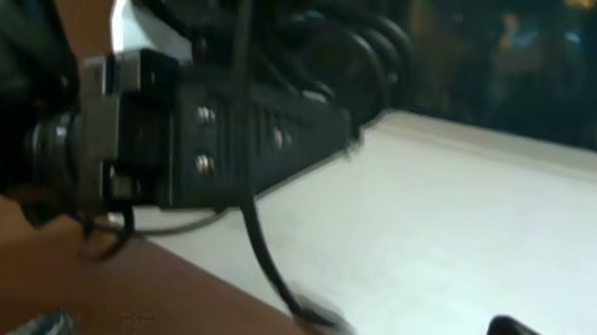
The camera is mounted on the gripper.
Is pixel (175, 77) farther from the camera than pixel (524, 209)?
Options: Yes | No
No
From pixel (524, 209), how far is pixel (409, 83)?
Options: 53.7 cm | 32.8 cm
53.7 cm
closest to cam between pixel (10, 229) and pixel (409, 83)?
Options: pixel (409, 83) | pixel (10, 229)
pixel (409, 83)
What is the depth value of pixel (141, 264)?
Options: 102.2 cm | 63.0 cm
102.2 cm
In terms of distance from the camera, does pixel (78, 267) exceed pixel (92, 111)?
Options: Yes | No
Yes
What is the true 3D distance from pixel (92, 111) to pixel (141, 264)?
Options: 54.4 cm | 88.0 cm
88.0 cm
